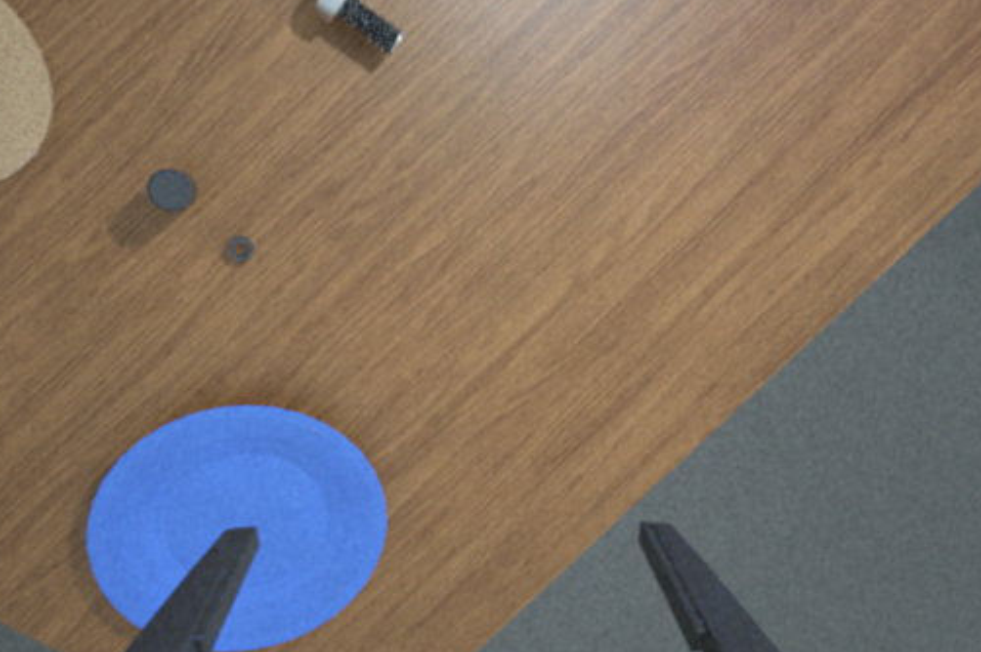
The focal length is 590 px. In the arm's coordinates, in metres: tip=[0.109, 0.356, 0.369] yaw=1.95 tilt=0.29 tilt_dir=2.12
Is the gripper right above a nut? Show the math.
Nut: pixel (239, 256)
Where the gripper would land: (317, 278)
Error right in the image ≈ -0.043 m
Error up in the image ≈ 0.016 m
Image right, in the arm's axes = (cos(yaw), sin(yaw)) = (cos(1.95), sin(1.95)) = (-0.370, 0.929)
Image up, in the arm's axes = (-sin(yaw), cos(yaw)) = (-0.929, -0.370)
Move = error right × image right + error up × image up = -0.043 × (-0.370, 0.929) + 0.016 × (-0.929, -0.370) = (0.001, -0.046) m
Target = tip + move = (0.109, 0.356) + (0.001, -0.046) = (0.110, 0.310) m
Length of the move = √(0.001² + (-0.046)²) = 0.046 m
Lined up (within 0.02 m)? 0.046 ≥ 0.02, so no
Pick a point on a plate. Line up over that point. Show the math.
Plate: pixel (241, 485)
Where the gripper would land: (317, 278)
Error right in the image ≈ -0.060 m
Error up in the image ≈ -0.131 m
Image right, in the arm's axes = (cos(yaw), sin(yaw)) = (cos(1.95), sin(1.95)) = (-0.370, 0.929)
Image up, in the arm's axes = (-sin(yaw), cos(yaw)) = (-0.929, -0.370)
Move = error right × image right + error up × image up = -0.060 × (-0.370, 0.929) + (-0.131) × (-0.929, -0.370) = (0.144, -0.007) m
Target = tip + move = (0.109, 0.356) + (0.144, -0.007) = (0.253, 0.349) m
Length of the move = √(0.144² + (-0.007)²) = 0.144 m
Already lined up (within 0.02 m)? 0.144 ≥ 0.02, so no
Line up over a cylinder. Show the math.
Cylinder: pixel (172, 190)
Where the gripper would land: (317, 278)
Error right in the image ≈ -0.068 m
Error up in the image ≈ 0.053 m
Image right, in the arm's axes = (cos(yaw), sin(yaw)) = (cos(1.95), sin(1.95)) = (-0.370, 0.929)
Image up, in the arm's axes = (-sin(yaw), cos(yaw)) = (-0.929, -0.370)
Move = error right × image right + error up × image up = -0.068 × (-0.370, 0.929) + 0.053 × (-0.929, -0.370) = (-0.024, -0.083) m
Target = tip + move = (0.109, 0.356) + (-0.024, -0.083) = (0.085, 0.273) m
Length of the move = √((-0.024)² + (-0.083)²) = 0.086 m
Already lined up (within 0.02 m)? 0.086 ≥ 0.02, so no
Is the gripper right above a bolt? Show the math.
Bolt: pixel (354, 12)
Where the gripper would land: (317, 278)
Error right in the image ≈ 0.029 m
Error up in the image ≈ 0.138 m
Image right, in the arm's axes = (cos(yaw), sin(yaw)) = (cos(1.95), sin(1.95)) = (-0.370, 0.929)
Image up, in the arm's axes = (-sin(yaw), cos(yaw)) = (-0.929, -0.370)
Move = error right × image right + error up × image up = 0.029 × (-0.370, 0.929) + 0.138 × (-0.929, -0.370) = (-0.139, -0.024) m
Target = tip + move = (0.109, 0.356) + (-0.139, -0.024) = (-0.030, 0.332) m
Length of the move = √((-0.139)² + (-0.024)²) = 0.141 m
Lined up (within 0.02 m)? 0.141 ≥ 0.02, so no
